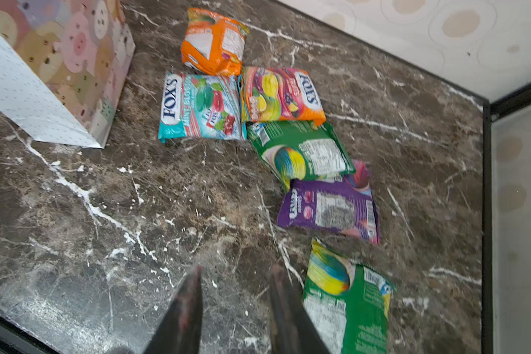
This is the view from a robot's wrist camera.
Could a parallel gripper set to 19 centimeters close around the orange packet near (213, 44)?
yes

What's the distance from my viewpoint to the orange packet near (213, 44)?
It's about 46.4 centimeters away.

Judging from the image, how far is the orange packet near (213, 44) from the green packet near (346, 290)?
Just about 43.0 centimeters.

